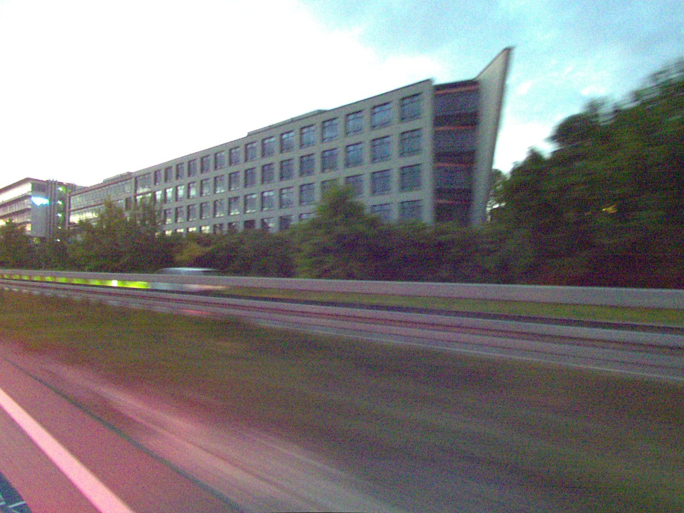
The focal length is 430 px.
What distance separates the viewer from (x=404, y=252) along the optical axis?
30.8 metres

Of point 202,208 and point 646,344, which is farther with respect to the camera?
point 202,208

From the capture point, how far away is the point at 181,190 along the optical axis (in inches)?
2694

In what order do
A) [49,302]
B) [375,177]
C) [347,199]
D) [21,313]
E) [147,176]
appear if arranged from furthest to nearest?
[147,176]
[375,177]
[347,199]
[49,302]
[21,313]

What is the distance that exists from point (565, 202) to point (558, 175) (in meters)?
1.75

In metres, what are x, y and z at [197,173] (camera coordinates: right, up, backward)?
(-21.97, 12.27, -63.78)

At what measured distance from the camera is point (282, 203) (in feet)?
176

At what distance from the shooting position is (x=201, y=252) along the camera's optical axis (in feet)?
145

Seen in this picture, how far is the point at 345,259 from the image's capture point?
30.4 meters

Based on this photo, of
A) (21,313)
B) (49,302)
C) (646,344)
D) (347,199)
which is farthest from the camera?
(347,199)

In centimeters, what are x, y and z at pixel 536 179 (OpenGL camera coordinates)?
(1189, 461, -2676)

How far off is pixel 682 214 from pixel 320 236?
19829 millimetres

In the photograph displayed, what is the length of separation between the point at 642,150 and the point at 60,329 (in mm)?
25092

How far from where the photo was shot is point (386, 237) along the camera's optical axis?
3216 centimetres

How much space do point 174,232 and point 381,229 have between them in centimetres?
3748

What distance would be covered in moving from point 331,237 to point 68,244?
54.4 meters

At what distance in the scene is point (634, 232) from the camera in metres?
20.4

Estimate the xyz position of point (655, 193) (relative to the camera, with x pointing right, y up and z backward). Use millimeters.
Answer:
(14092, 2748, -19920)

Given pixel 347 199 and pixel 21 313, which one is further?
pixel 347 199

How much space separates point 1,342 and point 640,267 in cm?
3557

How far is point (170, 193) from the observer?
6877 cm

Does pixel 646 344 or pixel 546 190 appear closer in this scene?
pixel 646 344

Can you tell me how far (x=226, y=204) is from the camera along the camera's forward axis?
59.1 m
